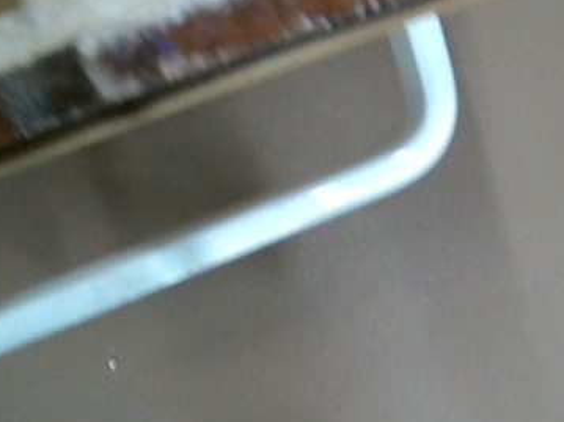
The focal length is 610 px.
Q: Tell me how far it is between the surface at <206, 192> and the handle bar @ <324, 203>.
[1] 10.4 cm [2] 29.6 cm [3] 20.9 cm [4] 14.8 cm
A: [4]
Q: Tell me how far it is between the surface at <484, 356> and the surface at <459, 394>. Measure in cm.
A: 2.3 cm
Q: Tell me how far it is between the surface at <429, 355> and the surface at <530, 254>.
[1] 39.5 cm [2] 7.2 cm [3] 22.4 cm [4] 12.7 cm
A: [2]
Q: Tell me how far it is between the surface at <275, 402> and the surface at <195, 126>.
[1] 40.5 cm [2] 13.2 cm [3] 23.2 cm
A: [2]
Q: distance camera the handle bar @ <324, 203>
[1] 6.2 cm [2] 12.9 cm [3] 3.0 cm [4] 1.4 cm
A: [2]
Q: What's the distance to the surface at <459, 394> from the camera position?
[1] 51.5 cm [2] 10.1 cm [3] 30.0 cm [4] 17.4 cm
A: [3]
